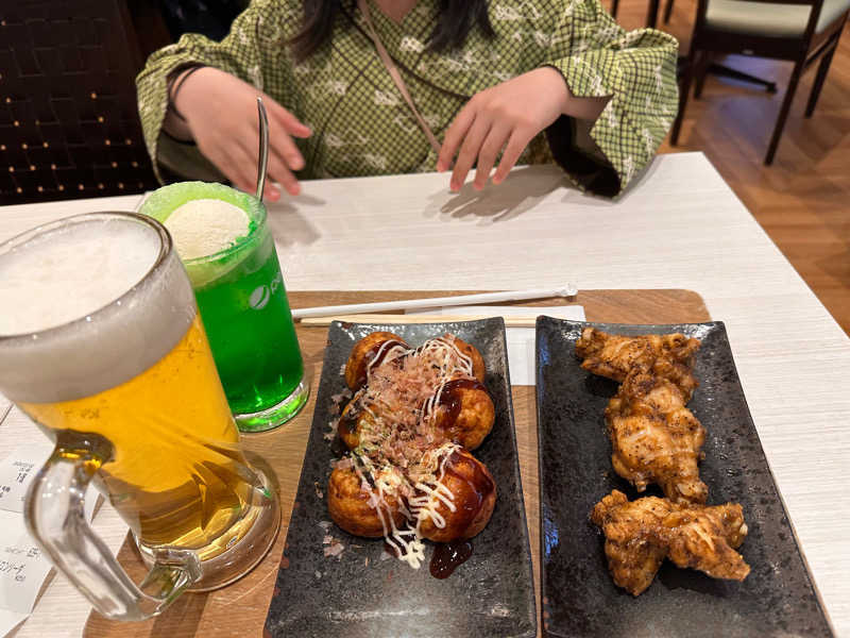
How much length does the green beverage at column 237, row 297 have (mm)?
147 millimetres
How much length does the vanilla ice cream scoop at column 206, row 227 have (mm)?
43 millimetres
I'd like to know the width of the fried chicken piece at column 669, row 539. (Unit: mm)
46 millimetres
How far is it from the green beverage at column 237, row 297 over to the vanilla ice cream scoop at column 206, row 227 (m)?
0.044 metres
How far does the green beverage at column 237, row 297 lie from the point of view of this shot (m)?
0.420 metres
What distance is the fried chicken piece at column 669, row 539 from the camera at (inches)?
15.3 inches
